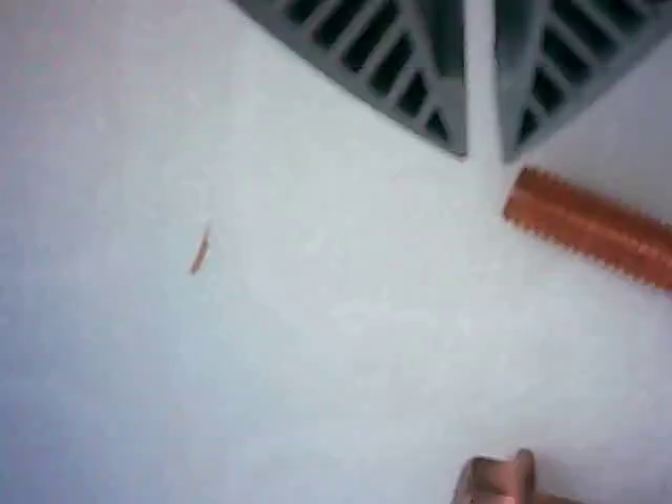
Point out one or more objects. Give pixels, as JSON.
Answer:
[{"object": "bolt shank", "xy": [588, 225]}]

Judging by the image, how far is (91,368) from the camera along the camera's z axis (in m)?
0.159
